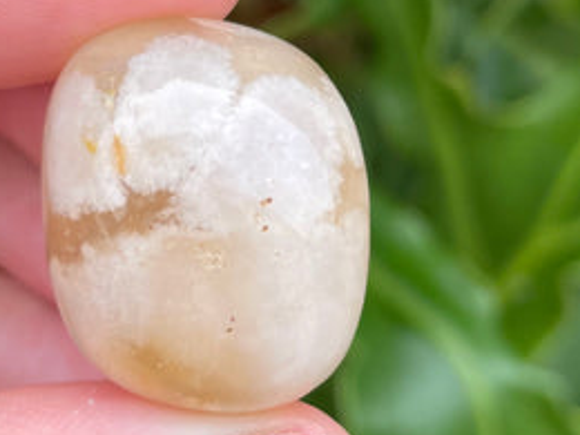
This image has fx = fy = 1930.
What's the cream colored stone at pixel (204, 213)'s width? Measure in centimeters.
2.1 cm, roughly.
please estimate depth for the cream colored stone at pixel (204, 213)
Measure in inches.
Roughly 4.9 in.
